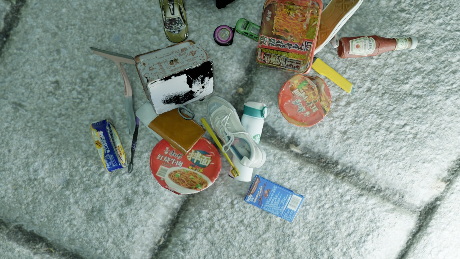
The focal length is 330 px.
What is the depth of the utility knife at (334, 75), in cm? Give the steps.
Opposite edges: (313, 60), (352, 91)
Real span across the view ≈ 14.2 cm
Span in pixels = √((352 − 313)² + (91 − 60)²) = 50 px
Depth = focal length × real span / span in pixels = 330 × 14.2 / 50 = 93.7 cm
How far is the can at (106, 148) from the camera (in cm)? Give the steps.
Opposite edges: (99, 121), (117, 169)
Real span across the view ≈ 14.5 cm
Span in pixels = √((117 − 99)² + (169 − 121)²) = 51 px
Depth = focal length × real span / span in pixels = 330 × 14.5 / 51 = 93.8 cm
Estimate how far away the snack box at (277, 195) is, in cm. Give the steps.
Opposite edges: (249, 188), (298, 210)
Real span across the view ≈ 15.8 cm
Span in pixels = √((298 − 249)² + (210 − 188)²) = 54 px
Depth = focal length × real span / span in pixels = 330 × 15.8 / 54 = 96.6 cm
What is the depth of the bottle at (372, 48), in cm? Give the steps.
Opposite edges: (336, 48), (417, 43)
Real span across the view ≈ 22.2 cm
Span in pixels = √((417 − 336)² + (48 − 43)²) = 81 px
Depth = focal length × real span / span in pixels = 330 × 22.2 / 81 = 90.4 cm
